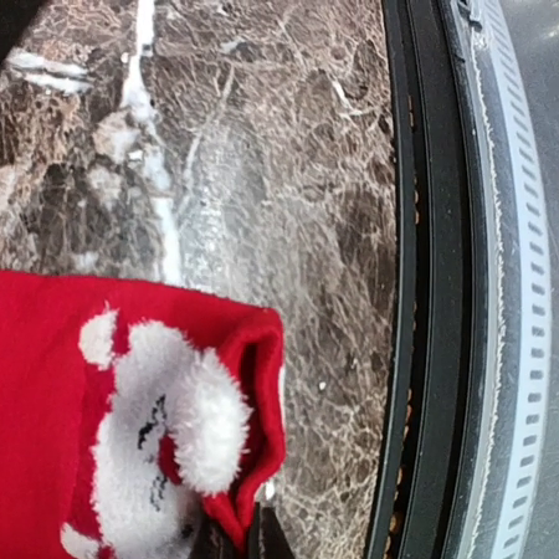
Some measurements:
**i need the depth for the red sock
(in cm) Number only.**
8.4

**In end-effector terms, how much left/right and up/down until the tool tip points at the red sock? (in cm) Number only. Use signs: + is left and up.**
4.2, 2.5

